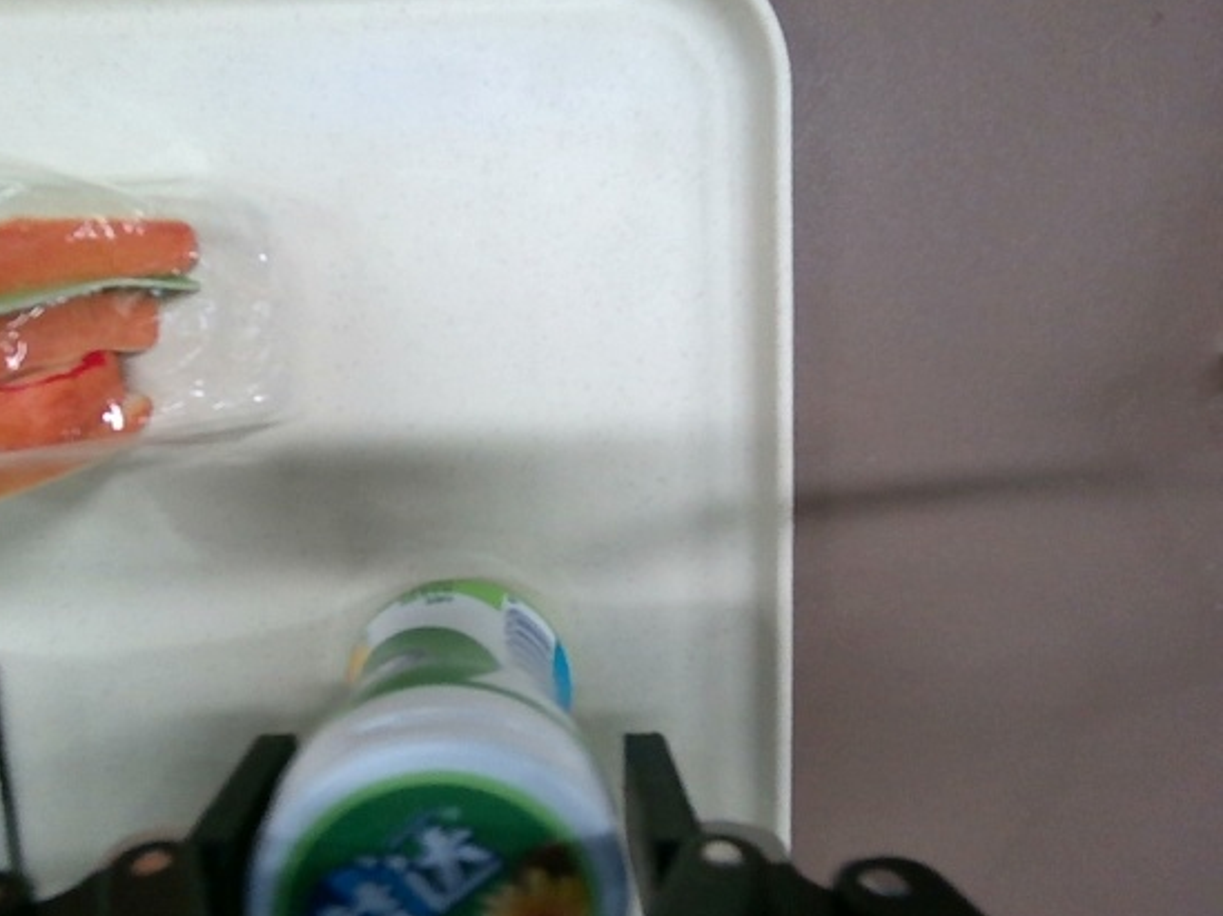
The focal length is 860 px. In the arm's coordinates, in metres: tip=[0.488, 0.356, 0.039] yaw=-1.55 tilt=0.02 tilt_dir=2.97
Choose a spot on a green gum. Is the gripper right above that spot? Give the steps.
Green gum: at (444, 825)
Where the gripper would land: (466, 764)
Gap right in the picture ~ -0.001 m
Gap up in the picture ~ 0.011 m, after correcting for the viewing angle (in raw pixels, the point is below the landing spot)
Picture right, in the arm's axes = (cos(yaw), sin(yaw)) = (cos(-1.55), sin(-1.55)) = (0.021, -1.000)
Picture up, in the arm's axes = (-sin(yaw), cos(yaw)) = (1.000, 0.021)
Move = gap right * picture right + gap up * picture up = -0.001 * (0.021, -1.000) + 0.011 * (1.000, 0.021) = (0.011, 0.001) m
Target = tip + move = (0.488, 0.356) + (0.011, 0.001) = (0.499, 0.357) m
Distance to move = sqrt(0.011**2 + 0.001**2) = 0.011 m
Lined up (within 0.02 m)? 0.011 < 0.02, so yes
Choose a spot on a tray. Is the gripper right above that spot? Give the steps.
Tray: at (533, 223)
Where the gripper would land: (466, 764)
Gap right in the picture ~ 0.014 m
Gap up in the picture ~ 0.101 m
Picture right, in the arm's axes = (cos(yaw), sin(yaw)) = (cos(-1.55), sin(-1.55)) = (0.021, -1.000)
Picture up, in the arm's axes = (-sin(yaw), cos(yaw)) = (1.000, 0.021)
Move = gap right * picture right + gap up * picture up = 0.014 * (0.021, -1.000) + 0.101 * (1.000, 0.021) = (0.101, -0.012) m
Target = tip + move = (0.488, 0.356) + (0.101, -0.012) = (0.589, 0.344) m
Distance to move = sqrt(0.101**2 + (-0.012)**2) = 0.102 m
Lined up (within 0.02 m)? 0.102 >= 0.02, so no
